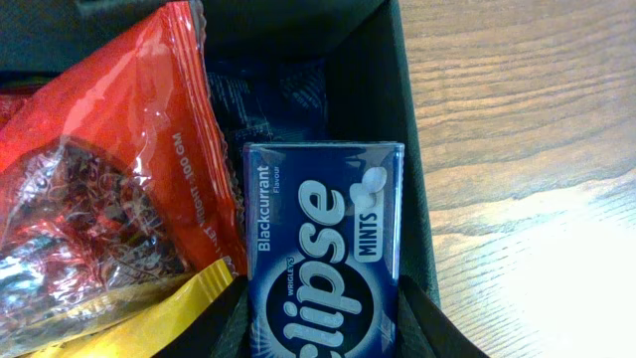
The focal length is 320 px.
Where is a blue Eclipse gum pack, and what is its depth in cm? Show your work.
Location: (323, 187)
Opposite edges: (248, 251), (398, 249)
Apparent size = sqrt((398 - 248)**2 + (251 - 249)**2) = 150 px
Real size ~ 3.4 cm
Depth = focal length * real size / apparent size = 320 * 3.4 / 150 = 7.3 cm
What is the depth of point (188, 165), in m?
0.09
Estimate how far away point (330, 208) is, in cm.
7.1
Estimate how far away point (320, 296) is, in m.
0.07
